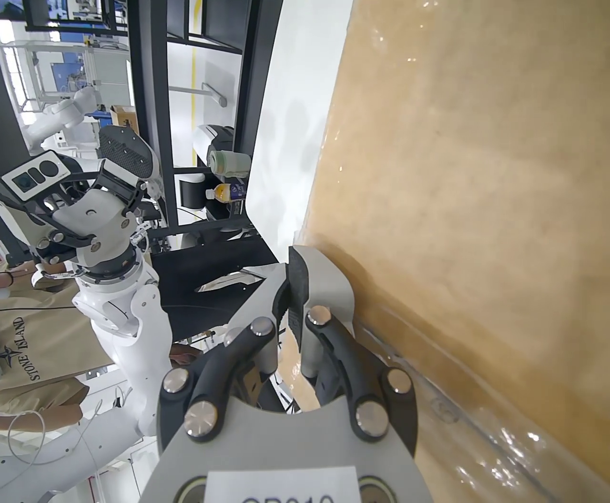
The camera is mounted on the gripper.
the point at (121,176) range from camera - 23 cm
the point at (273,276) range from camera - 11 cm
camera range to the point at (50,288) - 58 cm
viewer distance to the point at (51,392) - 61 cm
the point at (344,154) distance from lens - 10 cm
